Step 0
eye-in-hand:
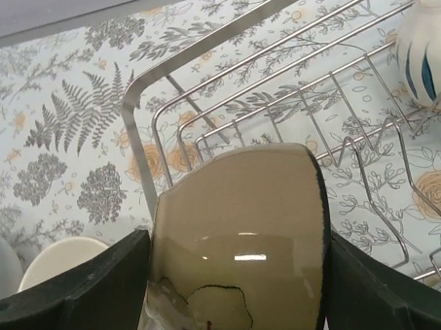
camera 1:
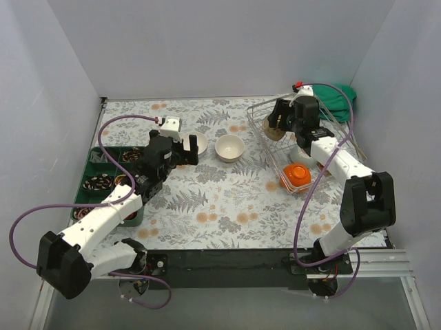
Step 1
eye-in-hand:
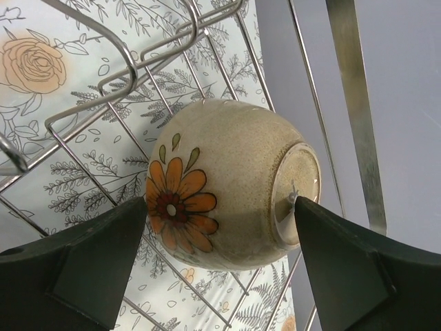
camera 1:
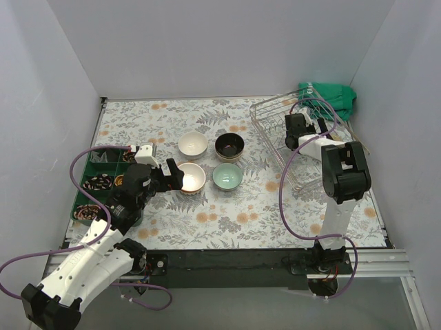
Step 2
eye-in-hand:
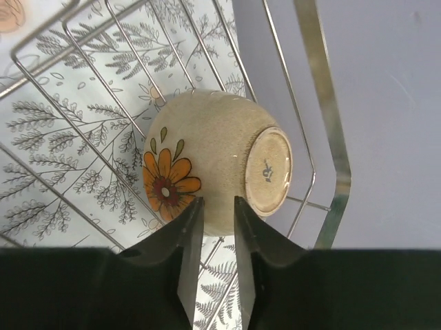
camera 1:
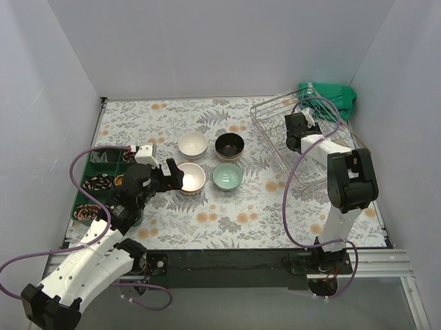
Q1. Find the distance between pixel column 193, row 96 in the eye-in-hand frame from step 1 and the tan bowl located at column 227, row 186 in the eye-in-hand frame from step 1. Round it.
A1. Approximately 11 cm.

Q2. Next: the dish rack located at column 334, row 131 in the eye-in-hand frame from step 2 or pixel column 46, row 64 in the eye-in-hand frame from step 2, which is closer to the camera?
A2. I'd say pixel column 46, row 64 in the eye-in-hand frame from step 2.

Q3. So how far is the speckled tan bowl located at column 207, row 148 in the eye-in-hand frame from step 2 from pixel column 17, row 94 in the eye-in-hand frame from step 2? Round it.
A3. About 11 cm apart.

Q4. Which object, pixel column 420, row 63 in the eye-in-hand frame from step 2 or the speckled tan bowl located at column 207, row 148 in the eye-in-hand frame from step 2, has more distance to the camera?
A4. It's pixel column 420, row 63 in the eye-in-hand frame from step 2.

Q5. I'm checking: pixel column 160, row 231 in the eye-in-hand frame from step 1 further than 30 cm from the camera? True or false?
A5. False.

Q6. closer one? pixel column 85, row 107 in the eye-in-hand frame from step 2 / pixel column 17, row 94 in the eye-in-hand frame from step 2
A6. Pixel column 17, row 94 in the eye-in-hand frame from step 2.

